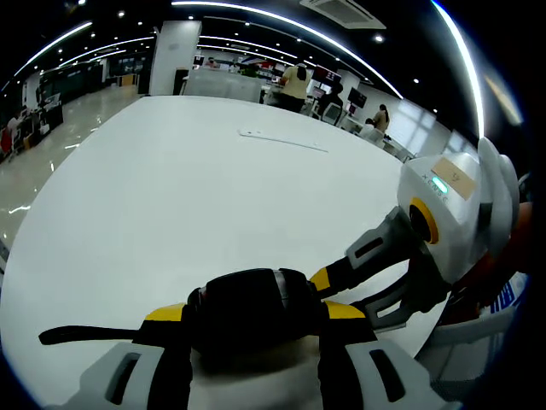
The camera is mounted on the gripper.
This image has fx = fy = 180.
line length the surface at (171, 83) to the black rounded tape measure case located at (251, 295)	562.2 centimetres
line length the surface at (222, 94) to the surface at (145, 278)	114.6 centimetres
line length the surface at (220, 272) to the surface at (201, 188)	13.2 centimetres
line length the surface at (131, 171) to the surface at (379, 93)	756.1 centimetres
